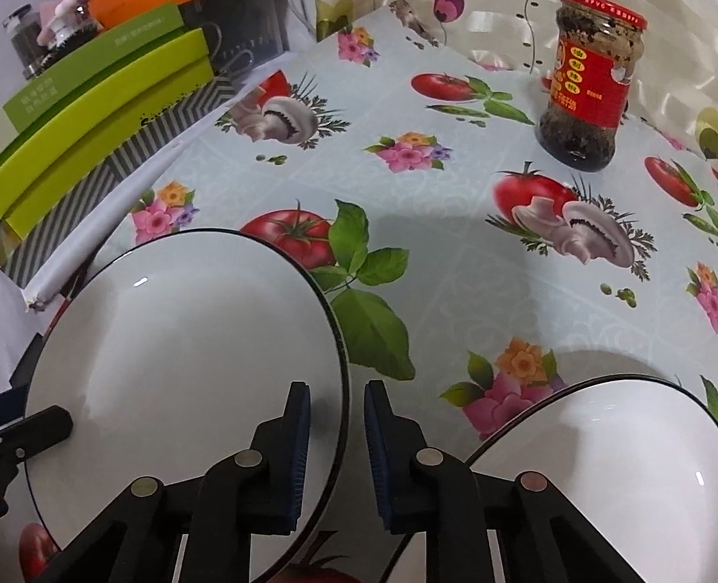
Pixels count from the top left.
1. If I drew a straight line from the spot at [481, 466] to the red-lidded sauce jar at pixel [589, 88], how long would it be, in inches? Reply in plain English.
The 3D distance between the spot at [481, 466] and the red-lidded sauce jar at pixel [589, 88] comes to 9.1 in.
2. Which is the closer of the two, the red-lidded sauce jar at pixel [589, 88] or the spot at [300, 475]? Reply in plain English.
Between the red-lidded sauce jar at pixel [589, 88] and the spot at [300, 475], the one more in the foreground is the spot at [300, 475].
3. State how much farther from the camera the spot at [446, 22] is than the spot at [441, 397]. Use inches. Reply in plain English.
In this image, the spot at [446, 22] is behind the spot at [441, 397] by roughly 6.6 in.
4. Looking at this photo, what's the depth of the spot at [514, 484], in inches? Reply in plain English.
The range from the camera to the spot at [514, 484] is 2.6 in.
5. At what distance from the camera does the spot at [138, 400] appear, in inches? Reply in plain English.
The z-distance from the camera to the spot at [138, 400] is 5.3 in.
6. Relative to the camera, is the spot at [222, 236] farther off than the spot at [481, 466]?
yes
